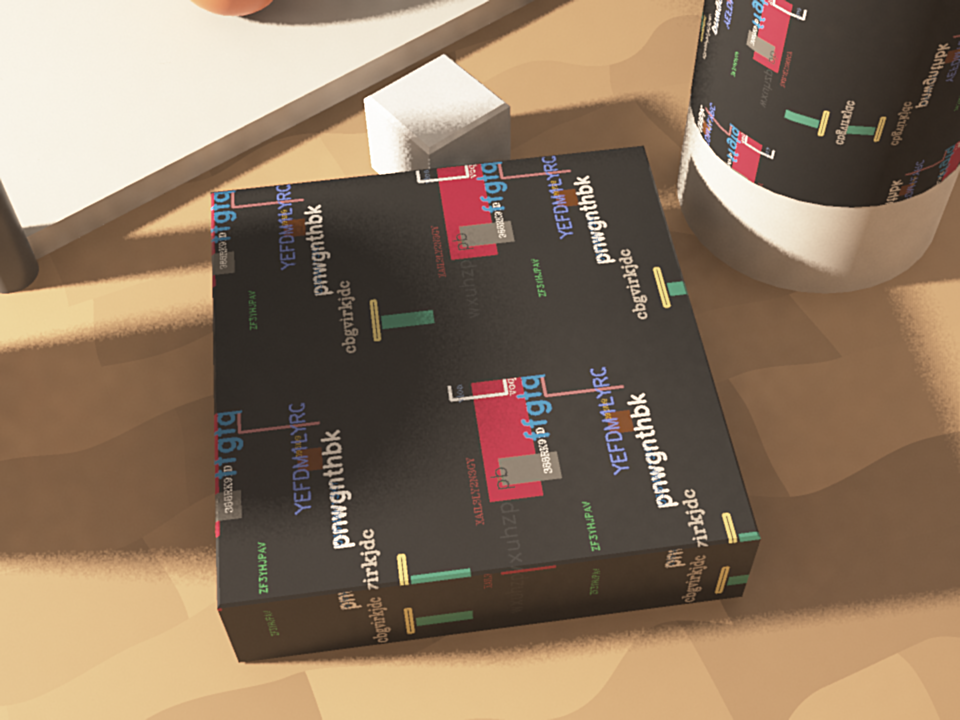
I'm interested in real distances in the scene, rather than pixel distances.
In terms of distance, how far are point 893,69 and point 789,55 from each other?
27 mm

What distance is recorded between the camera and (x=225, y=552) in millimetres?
328

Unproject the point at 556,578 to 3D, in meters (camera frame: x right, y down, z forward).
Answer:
(0.019, 0.056, 0.331)

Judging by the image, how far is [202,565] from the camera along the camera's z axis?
14.34 inches

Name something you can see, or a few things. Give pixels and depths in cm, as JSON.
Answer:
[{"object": "box", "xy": [462, 407], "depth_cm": 35.3}]

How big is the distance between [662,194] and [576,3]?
0.105m

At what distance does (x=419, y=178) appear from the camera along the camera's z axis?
405 mm

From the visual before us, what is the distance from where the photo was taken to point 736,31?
363 millimetres

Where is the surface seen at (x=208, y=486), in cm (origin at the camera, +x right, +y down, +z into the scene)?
(-7.9, 3.7, 38.0)

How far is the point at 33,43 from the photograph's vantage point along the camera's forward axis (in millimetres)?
481

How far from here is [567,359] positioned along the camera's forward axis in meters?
0.363

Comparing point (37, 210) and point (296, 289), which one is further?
point (37, 210)

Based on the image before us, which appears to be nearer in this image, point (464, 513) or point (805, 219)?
point (464, 513)

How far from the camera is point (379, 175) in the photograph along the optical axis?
406mm

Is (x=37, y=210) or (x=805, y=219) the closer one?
(x=805, y=219)

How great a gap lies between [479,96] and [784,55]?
0.364ft

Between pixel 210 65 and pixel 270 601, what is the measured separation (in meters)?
0.230

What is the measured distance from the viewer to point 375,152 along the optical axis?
1.460ft
